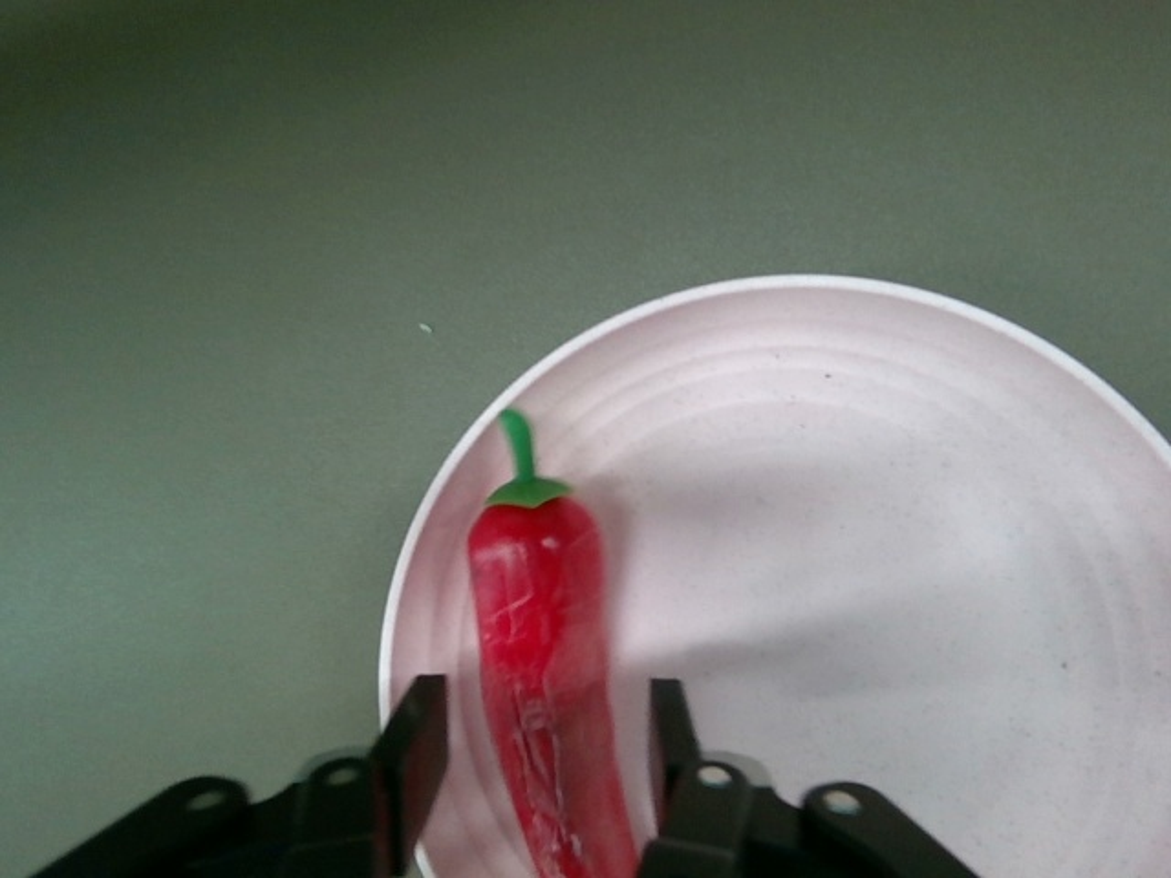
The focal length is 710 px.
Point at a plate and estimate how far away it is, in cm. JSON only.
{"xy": [879, 551], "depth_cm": 17.4}
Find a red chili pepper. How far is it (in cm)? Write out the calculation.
Location: (542, 630)
Edges: (480, 654), (606, 640)
Size in pixels = sqrt((606 - 480)^2 + (654 - 640)^2) = 127 px
Real size ≈ 3.1 cm
Distance from the camera = focal length * real size / size in pixels = 710 * 3.1 / 127 = 17.3 cm
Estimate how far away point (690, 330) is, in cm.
16.9
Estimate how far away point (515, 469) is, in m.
0.171
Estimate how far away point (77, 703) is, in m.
0.218
